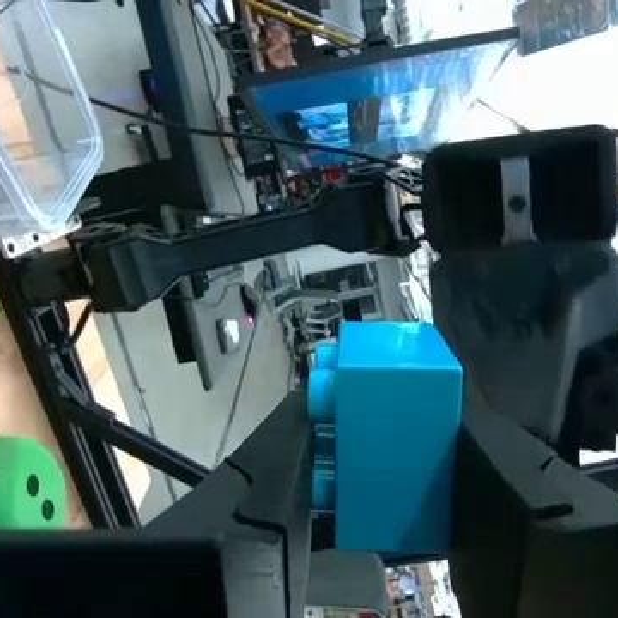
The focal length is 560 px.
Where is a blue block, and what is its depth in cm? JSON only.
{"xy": [395, 436], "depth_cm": 8.8}
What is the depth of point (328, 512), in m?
0.091
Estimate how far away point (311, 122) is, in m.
1.031
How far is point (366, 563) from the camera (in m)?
2.104
